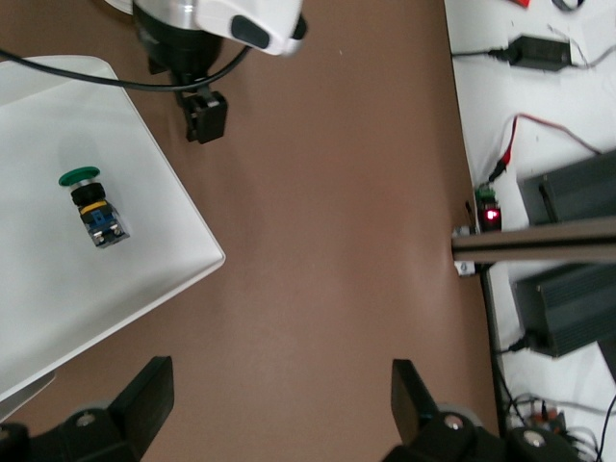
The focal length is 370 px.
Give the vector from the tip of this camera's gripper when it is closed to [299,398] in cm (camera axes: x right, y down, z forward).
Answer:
(-0.4, 16.8, 34.3)

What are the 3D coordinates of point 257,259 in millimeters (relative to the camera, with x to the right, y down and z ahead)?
(-72, 36, 505)

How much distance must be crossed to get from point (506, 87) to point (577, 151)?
182mm

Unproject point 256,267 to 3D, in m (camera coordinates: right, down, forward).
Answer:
(-0.073, 0.047, 0.504)

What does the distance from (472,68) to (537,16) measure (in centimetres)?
18.9

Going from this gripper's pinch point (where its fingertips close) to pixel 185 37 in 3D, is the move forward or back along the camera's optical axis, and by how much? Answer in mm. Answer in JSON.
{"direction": "forward", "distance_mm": 120}

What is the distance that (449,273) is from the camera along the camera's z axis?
583 millimetres

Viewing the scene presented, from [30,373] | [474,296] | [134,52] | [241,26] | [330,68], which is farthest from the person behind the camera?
[474,296]

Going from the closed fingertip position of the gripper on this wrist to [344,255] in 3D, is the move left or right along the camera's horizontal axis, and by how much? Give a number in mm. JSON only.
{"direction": "right", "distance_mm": 59}

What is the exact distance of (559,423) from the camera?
2.005 feet

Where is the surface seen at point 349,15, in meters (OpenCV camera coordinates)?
(0.061, -0.334, 0.570)

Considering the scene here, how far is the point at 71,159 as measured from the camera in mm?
396

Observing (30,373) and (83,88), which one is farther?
(83,88)

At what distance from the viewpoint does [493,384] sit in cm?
58.9

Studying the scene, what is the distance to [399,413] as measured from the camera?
13.3cm

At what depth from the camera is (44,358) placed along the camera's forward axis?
13.79 inches

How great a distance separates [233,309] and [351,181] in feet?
0.811

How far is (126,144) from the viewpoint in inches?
16.23

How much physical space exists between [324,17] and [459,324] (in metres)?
0.515

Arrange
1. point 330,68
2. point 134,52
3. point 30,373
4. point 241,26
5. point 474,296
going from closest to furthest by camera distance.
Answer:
point 241,26 → point 30,373 → point 134,52 → point 330,68 → point 474,296

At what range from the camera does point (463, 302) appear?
586 millimetres

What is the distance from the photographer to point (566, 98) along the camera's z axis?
676 mm

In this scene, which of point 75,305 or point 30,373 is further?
point 75,305

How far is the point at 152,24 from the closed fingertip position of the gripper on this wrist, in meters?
0.266

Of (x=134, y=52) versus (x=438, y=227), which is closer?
(x=134, y=52)

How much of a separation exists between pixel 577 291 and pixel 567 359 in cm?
13.2

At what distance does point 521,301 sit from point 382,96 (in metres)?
0.401
